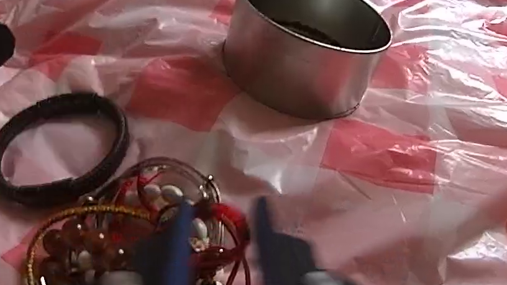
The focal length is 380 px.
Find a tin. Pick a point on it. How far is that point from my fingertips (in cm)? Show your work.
Where the fingertips would meet: at (225, 222), depth ≈ 12.9 cm
Tin: at (304, 44), depth ≈ 18.9 cm
Ahead = object depth - fingertip depth = 18.9 - 12.9 = 6.0 cm
Right of the fingertips ≈ 4.1 cm
Down from the fingertips ≈ -7.3 cm
Total distance = √(ahead² + right² + down²) = √(6.0² + 4.1² + (-7.3)²) = 10.3 cm
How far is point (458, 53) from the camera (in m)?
0.26
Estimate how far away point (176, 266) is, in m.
0.09
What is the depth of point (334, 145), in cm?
18.1
